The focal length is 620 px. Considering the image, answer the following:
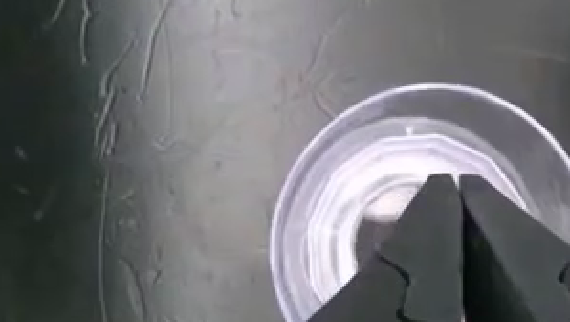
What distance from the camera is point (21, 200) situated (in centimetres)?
23.8

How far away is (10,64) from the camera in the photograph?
246mm

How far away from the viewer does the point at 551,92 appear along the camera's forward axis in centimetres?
21.6

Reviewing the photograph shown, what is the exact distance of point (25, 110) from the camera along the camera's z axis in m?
0.24

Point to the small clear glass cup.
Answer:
[356,194]

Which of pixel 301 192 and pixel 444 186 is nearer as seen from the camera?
pixel 444 186

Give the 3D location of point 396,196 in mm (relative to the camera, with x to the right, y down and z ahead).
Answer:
(39, 12, 214)

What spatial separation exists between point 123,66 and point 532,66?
0.500 ft

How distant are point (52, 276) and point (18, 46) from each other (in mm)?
85

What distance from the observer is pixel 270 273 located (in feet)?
0.73

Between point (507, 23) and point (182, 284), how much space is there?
150 millimetres

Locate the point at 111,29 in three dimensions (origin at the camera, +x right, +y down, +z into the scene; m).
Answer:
(-0.063, -0.050, 0.243)

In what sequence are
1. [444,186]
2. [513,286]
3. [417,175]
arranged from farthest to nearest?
[417,175]
[444,186]
[513,286]

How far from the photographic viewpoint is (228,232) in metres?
0.23

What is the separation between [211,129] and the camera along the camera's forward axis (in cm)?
23.2

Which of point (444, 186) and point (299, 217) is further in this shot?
point (299, 217)

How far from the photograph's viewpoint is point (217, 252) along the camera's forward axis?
0.23 m

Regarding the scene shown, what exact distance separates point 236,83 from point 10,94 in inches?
3.21
